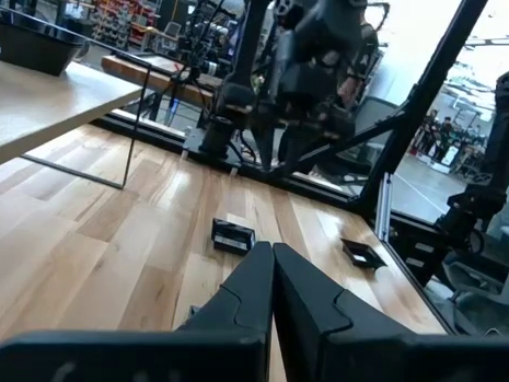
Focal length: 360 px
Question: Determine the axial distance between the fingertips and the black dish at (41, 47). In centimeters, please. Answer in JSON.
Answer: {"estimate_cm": 26.6}

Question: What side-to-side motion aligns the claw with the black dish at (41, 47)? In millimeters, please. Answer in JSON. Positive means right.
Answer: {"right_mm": -204}

